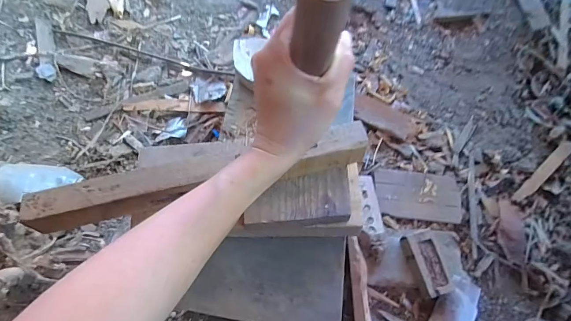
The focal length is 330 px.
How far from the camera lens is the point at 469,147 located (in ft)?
2.32

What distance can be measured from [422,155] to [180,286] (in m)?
0.58

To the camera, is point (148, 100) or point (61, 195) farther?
point (148, 100)

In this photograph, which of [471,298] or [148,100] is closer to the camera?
[471,298]

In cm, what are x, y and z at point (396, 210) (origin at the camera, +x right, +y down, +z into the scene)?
(20.9, 9.4, 62.7)

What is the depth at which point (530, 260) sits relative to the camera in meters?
0.59

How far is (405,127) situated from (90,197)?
598 millimetres

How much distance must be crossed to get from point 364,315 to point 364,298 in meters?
0.03

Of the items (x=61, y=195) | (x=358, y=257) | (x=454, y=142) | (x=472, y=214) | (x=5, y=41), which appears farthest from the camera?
(x=5, y=41)

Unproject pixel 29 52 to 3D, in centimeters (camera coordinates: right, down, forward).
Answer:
(-60.5, -25.5, 79.0)

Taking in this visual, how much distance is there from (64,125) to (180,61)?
0.934 feet

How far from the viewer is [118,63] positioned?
78.2cm

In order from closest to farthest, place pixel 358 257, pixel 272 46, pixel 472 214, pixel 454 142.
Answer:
1. pixel 272 46
2. pixel 358 257
3. pixel 472 214
4. pixel 454 142

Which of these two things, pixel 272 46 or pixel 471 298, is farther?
pixel 471 298

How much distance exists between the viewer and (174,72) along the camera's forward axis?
771mm

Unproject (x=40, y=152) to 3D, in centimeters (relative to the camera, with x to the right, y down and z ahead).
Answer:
(-51.1, -1.6, 69.7)

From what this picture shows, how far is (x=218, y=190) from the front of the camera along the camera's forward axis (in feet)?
0.81

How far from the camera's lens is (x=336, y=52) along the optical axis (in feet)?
0.79

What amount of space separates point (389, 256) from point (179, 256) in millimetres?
445

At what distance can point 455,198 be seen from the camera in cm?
63.7

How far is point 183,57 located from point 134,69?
4.48 inches

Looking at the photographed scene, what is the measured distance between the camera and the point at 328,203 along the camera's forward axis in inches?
17.12

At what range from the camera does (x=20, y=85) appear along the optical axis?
0.75 metres
